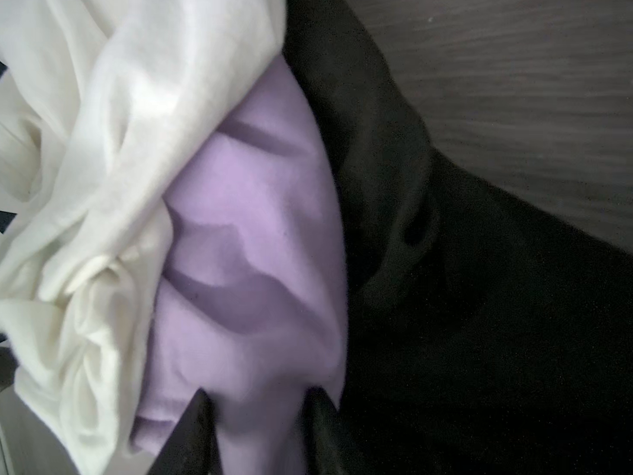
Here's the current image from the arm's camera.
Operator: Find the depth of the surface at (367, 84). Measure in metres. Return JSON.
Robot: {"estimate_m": 0.098}
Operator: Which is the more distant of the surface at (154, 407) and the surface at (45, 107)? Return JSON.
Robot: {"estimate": "surface at (45, 107)"}
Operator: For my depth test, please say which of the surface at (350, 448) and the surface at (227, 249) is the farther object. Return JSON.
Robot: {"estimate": "surface at (227, 249)"}
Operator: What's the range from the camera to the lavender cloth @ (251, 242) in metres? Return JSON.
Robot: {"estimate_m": 0.087}
